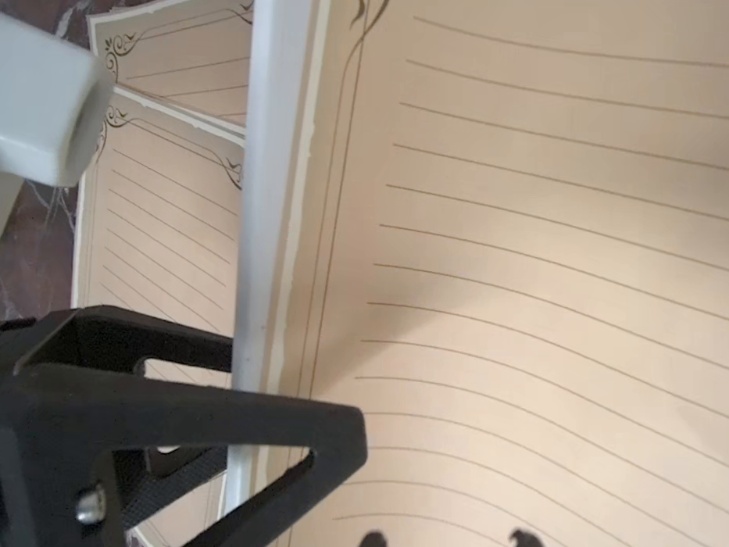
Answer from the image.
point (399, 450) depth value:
201 mm
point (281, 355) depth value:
161 mm
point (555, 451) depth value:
167 mm
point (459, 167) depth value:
173 mm
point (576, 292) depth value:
156 mm
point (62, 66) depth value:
130 mm
